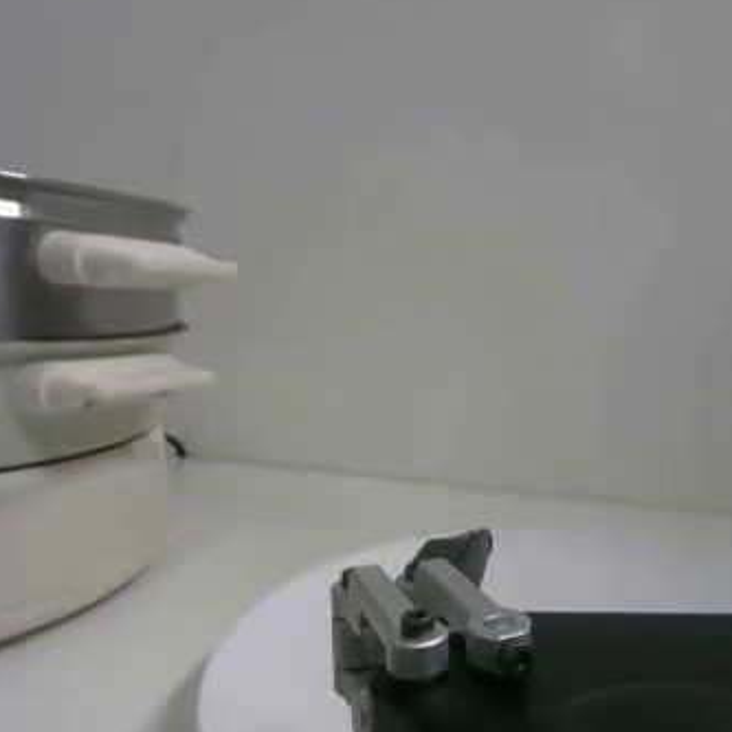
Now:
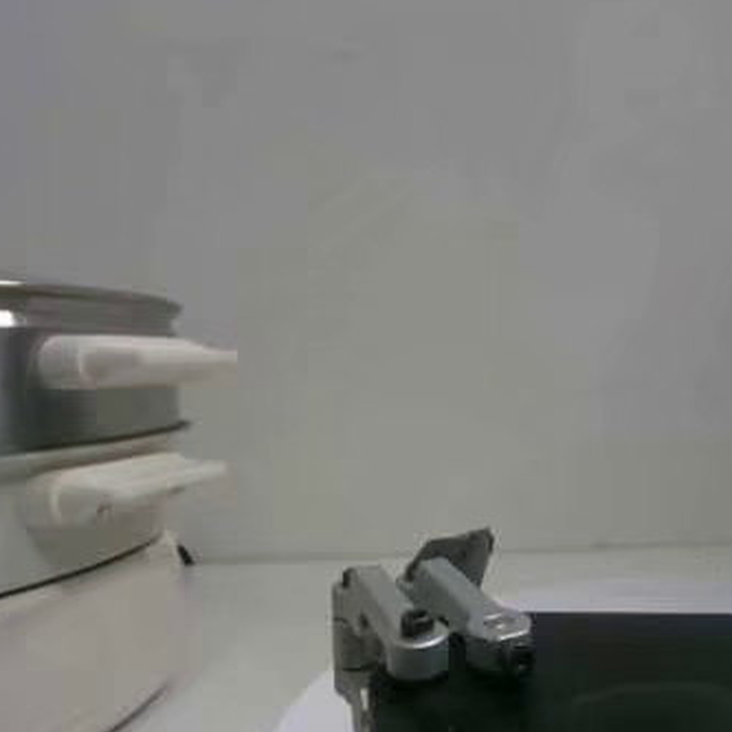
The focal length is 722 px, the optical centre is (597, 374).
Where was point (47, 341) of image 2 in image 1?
[48, 236]
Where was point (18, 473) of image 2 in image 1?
[11, 360]
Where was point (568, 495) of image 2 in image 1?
[552, 442]
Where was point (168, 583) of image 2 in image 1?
[152, 477]
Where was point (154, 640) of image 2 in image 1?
[132, 530]
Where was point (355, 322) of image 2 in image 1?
[364, 244]
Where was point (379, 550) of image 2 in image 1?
[365, 470]
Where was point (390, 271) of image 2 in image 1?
[404, 198]
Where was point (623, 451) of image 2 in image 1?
[611, 407]
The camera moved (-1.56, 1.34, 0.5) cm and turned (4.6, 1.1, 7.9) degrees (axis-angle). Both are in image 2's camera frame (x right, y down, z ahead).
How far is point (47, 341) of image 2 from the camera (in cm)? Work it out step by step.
Match in image 1: (48, 236)
Lens distortion: small
Corrected for the turn = (48, 236) rotated by (-4.6, -1.1, -7.9) degrees = (20, 371)
Disparity in y = 371 − 341 = 30 px
Pixels from centre = 371 − 374 = -3 px
Depth = (focal length × move down − pixels from centre × move ahead) / disparity = (722 × 1.34 − (-3) × 0.5) / 30 = (967.48 − (-1.5)) / 30 = 968.98 / 30 = 32.3 cm
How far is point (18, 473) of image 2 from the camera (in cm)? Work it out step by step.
Match in image 1: (11, 360)
Lens distortion: small
Corrected for the turn = (11, 360) rotated by (-4.6, -1.1, -7.9) degrees = (-8, 502)
Disparity in y = 502 − 473 = 29 px
Pixels from centre = 502 − 374 = 128 px
Depth = (focal length × move down − pixels from centre × move ahead) / disparity = (722 × 1.34 − 128 × 0.5) / 29 = (967.48 − 64) / 29 = 903.48 / 29 = 31.2 cm
